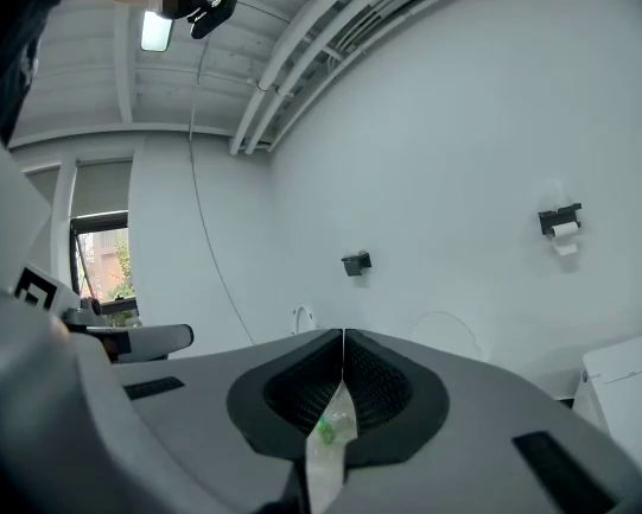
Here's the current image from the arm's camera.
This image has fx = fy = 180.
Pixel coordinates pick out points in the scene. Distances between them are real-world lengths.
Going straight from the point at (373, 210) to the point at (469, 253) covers 23.9 inches.
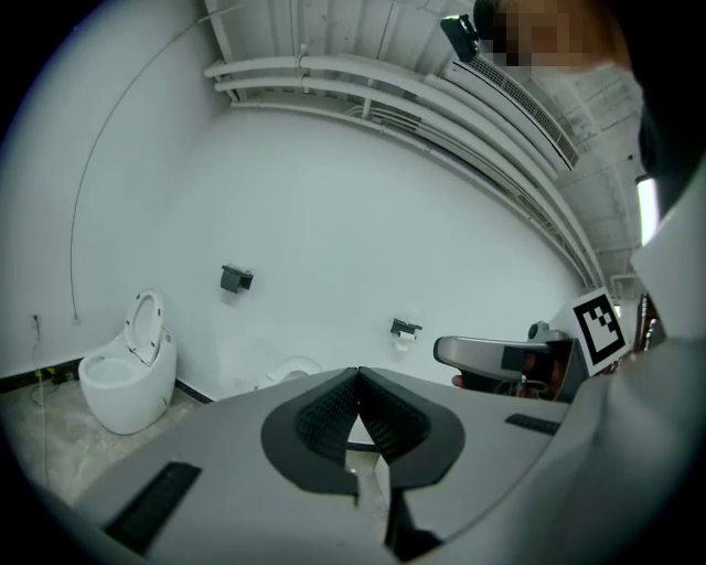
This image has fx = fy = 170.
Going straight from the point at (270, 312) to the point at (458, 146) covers 74.4 inches.
